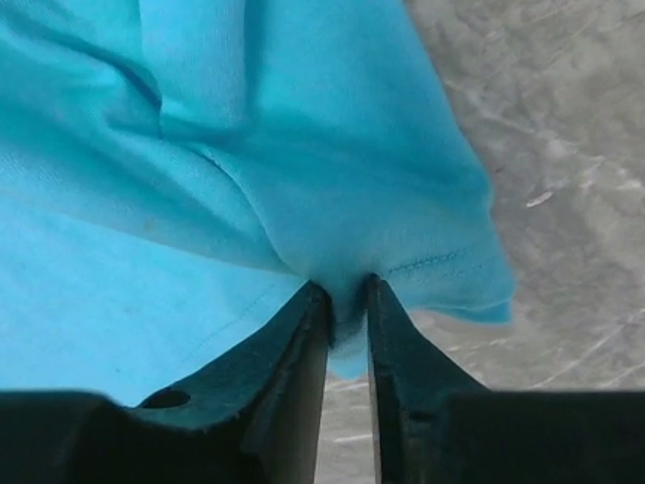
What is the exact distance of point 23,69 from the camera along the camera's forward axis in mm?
139

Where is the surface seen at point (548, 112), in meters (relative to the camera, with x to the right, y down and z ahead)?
(0.066, -0.038, 0.166)

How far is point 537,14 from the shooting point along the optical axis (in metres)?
0.14

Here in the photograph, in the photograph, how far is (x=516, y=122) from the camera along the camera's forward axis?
16.7cm

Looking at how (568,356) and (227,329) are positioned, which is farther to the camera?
(568,356)

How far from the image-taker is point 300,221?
153mm

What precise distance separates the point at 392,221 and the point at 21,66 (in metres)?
0.10

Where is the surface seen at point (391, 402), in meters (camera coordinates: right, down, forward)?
(0.009, 0.021, 0.075)

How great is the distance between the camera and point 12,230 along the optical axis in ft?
0.57

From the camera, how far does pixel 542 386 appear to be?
0.27 metres

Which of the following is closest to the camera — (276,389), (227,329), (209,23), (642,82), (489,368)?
(276,389)

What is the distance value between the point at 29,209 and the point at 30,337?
60mm

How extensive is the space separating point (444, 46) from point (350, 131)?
33mm

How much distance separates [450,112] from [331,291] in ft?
0.19

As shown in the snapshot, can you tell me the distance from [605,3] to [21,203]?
0.17m

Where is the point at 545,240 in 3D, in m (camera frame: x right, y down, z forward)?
(0.079, 0.000, 0.203)

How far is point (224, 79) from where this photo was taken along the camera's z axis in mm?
139

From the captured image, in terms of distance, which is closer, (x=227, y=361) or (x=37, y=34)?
(x=227, y=361)

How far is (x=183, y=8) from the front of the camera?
0.12 meters

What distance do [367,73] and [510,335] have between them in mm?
140

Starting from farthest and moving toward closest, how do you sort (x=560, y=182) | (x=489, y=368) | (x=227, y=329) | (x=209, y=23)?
(x=489, y=368)
(x=227, y=329)
(x=560, y=182)
(x=209, y=23)

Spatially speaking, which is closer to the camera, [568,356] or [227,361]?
[227,361]

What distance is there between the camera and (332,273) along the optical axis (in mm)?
153
